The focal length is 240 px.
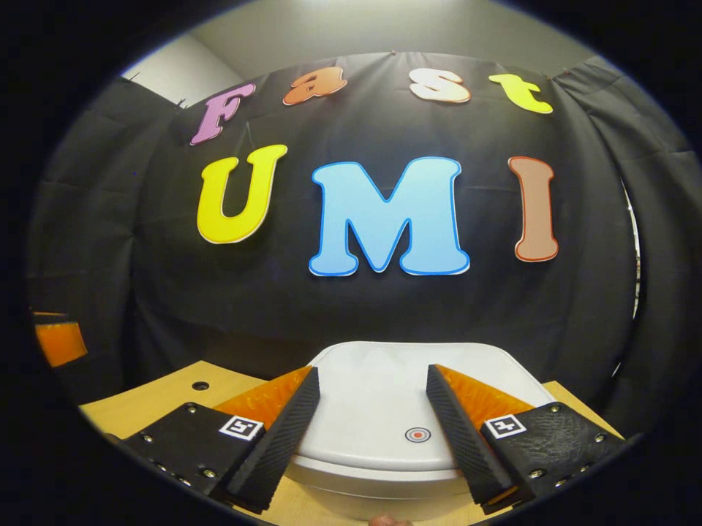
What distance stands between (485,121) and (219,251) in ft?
2.742

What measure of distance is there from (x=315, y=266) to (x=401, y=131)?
0.430 metres

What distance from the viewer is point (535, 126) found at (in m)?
0.402

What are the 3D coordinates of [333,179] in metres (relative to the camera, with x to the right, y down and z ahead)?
(-0.043, -0.220, 0.508)

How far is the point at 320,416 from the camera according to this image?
0.111 metres

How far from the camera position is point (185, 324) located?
602mm

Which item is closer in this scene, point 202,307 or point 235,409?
point 235,409

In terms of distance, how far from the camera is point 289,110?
570mm

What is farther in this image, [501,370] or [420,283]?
[420,283]

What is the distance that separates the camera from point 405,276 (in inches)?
18.62

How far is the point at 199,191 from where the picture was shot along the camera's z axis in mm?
603

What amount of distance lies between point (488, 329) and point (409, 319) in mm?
192

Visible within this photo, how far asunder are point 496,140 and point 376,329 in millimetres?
616

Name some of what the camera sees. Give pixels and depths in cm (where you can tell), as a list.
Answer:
- table (152,401)
- garbage bin (378,430): 9.7 cm

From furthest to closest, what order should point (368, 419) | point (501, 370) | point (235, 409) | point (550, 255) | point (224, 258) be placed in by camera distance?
point (224, 258), point (550, 255), point (501, 370), point (368, 419), point (235, 409)

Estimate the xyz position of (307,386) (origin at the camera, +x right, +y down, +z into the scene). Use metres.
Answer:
(-0.027, 0.081, 0.117)

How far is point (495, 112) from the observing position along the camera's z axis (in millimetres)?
435

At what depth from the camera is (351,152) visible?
508 mm
